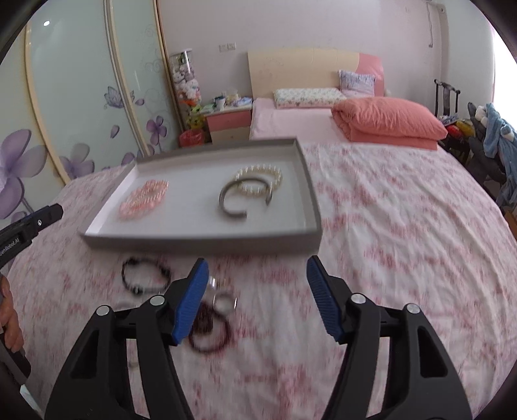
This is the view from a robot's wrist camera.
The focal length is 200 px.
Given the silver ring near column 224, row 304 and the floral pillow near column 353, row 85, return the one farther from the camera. the floral pillow
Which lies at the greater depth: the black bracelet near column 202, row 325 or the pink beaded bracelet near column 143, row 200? the pink beaded bracelet
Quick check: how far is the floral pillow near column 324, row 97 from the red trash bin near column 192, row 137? about 128.5 cm
